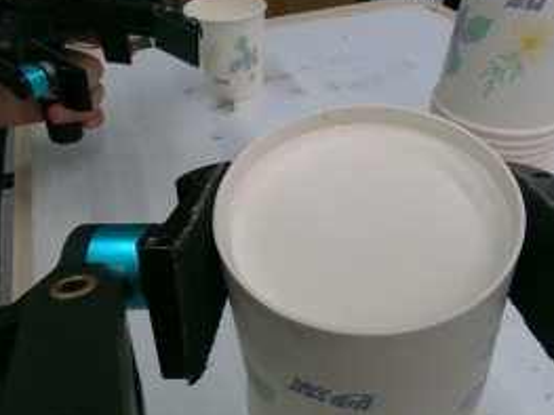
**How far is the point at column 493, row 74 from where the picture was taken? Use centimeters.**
about 20.4 cm

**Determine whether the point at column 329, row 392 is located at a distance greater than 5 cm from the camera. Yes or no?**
yes

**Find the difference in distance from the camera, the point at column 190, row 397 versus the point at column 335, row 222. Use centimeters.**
about 13.7 cm

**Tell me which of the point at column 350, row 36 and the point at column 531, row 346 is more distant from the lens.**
the point at column 350, row 36

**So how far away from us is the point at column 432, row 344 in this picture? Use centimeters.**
about 7.2 cm

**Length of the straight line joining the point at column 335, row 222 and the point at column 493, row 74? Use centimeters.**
about 15.9 cm

